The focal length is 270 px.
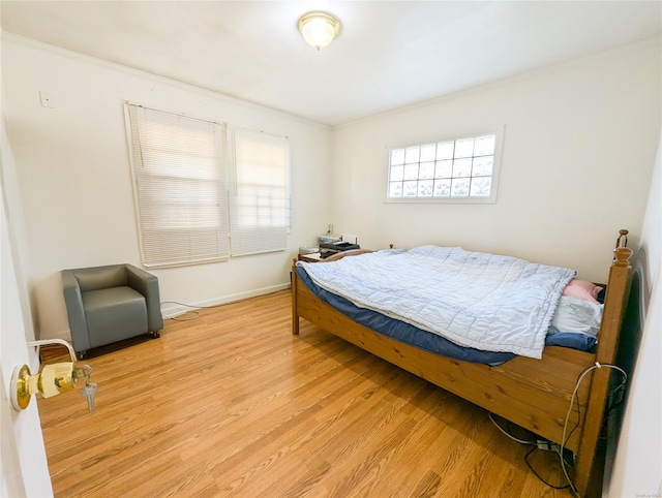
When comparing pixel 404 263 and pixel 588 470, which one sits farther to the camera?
pixel 404 263

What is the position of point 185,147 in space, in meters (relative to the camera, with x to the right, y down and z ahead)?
(-1.62, -1.14, 3.01)

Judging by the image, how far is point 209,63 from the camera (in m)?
2.50

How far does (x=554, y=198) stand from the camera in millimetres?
2553

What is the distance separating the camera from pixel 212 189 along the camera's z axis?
3.27 metres

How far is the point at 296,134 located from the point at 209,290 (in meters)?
2.52

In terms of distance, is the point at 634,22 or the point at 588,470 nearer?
the point at 588,470

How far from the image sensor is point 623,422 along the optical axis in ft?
3.82

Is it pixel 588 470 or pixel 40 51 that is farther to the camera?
pixel 40 51

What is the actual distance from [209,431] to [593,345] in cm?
202

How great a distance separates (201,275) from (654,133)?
4.47m

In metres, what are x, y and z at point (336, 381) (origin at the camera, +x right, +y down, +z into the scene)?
(0.04, 1.00, 2.02)

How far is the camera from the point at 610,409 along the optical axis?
1355 mm

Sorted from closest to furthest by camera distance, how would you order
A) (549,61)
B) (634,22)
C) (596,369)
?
(596,369)
(634,22)
(549,61)

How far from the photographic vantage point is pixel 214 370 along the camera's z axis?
7.00 ft

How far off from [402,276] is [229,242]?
7.46 feet

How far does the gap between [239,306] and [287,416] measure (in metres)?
2.06

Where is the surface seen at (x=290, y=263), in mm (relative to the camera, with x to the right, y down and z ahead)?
(-651, 239, 4293)

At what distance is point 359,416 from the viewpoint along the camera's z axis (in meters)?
1.69

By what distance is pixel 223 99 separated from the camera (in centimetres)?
322

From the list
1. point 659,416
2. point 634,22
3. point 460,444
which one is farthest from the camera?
point 634,22

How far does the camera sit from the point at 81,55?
2363mm

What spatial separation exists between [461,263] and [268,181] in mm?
2676
